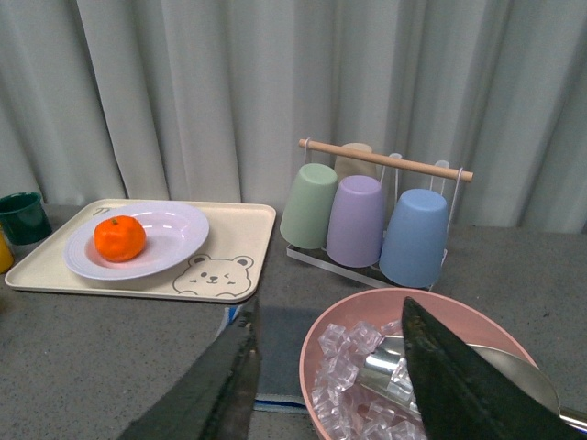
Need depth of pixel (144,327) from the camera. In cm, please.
47.1 cm
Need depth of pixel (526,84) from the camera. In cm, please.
58.1 cm
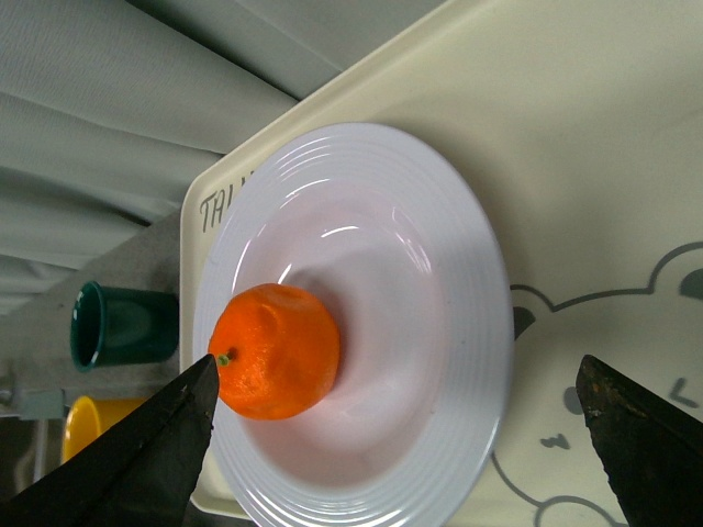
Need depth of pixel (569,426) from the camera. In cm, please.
17.3 cm
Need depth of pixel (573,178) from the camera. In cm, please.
18.3 cm
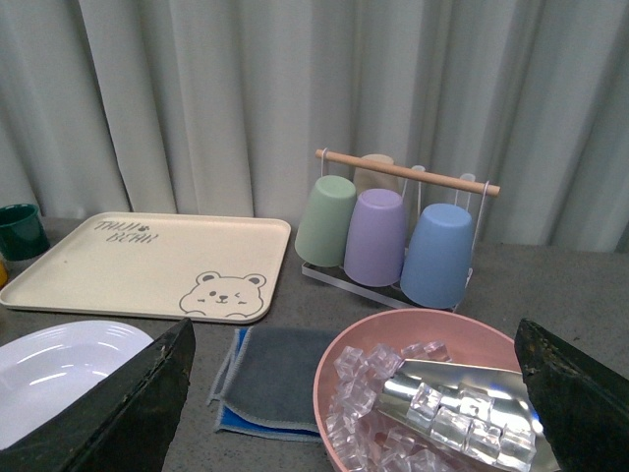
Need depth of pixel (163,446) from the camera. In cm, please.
8.4 cm
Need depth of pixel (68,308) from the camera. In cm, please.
52.4 cm
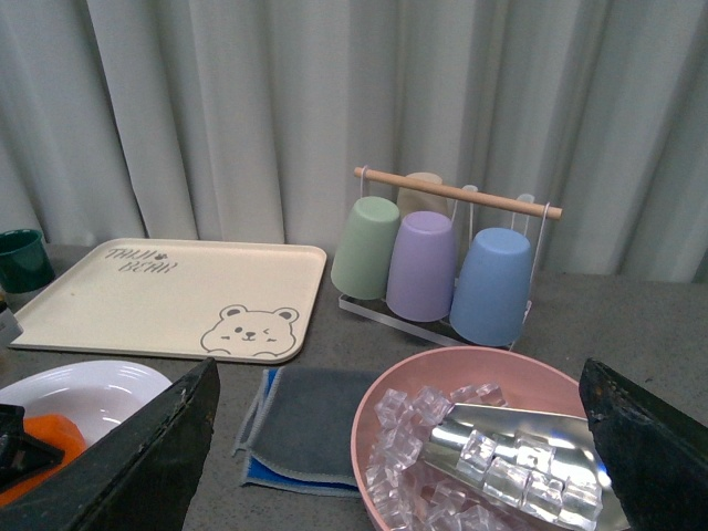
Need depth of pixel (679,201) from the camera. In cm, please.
63.8 cm
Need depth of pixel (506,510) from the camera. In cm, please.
28.2 cm
